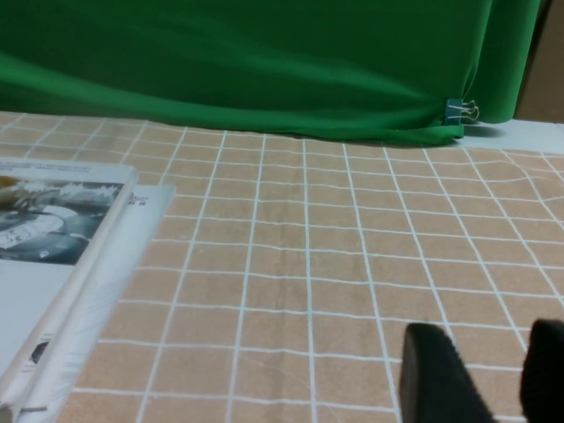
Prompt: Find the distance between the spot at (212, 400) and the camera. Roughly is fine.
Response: Approximately 28 centimetres

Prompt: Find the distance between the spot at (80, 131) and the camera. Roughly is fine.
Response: Approximately 56 centimetres

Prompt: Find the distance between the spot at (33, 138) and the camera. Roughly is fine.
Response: Approximately 54 centimetres

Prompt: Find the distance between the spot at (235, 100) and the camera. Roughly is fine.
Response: Approximately 60 centimetres

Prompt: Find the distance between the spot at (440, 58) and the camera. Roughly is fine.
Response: Approximately 57 centimetres

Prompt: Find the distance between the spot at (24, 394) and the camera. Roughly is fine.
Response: Approximately 26 centimetres

